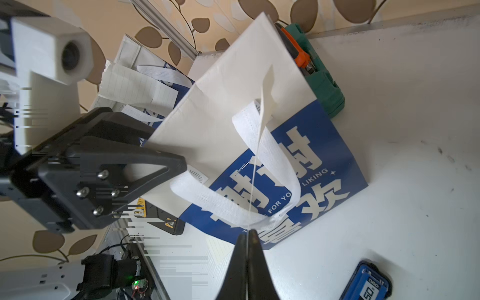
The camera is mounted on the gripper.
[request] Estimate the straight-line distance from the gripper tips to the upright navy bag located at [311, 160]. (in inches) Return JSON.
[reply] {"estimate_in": 4.7}
